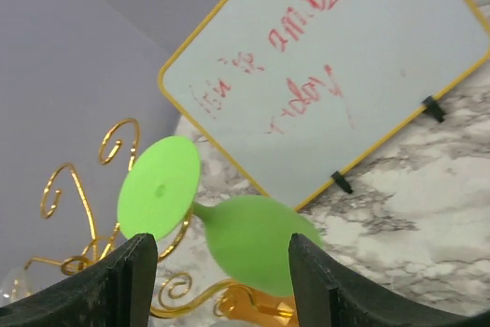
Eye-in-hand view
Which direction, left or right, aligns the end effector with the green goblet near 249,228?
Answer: Right.
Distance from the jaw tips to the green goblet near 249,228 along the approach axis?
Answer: Approximately 0.078 m.
